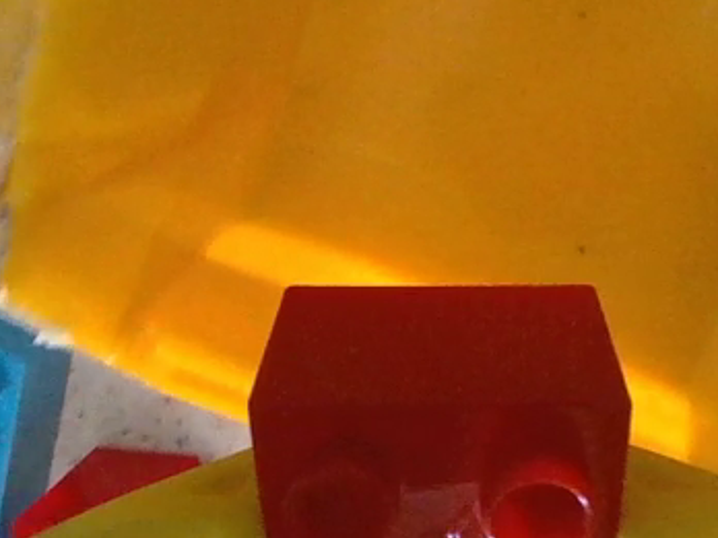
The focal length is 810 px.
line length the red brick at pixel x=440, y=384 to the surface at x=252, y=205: 0.10 metres
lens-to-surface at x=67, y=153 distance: 0.10 metres
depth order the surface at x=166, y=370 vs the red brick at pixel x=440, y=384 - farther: the surface at x=166, y=370
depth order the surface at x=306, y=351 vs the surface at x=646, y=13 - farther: the surface at x=646, y=13
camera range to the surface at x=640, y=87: 0.14 metres
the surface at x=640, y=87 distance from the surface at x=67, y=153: 0.10 metres
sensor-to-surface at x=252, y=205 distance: 0.17 metres
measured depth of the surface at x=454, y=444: 0.08 metres
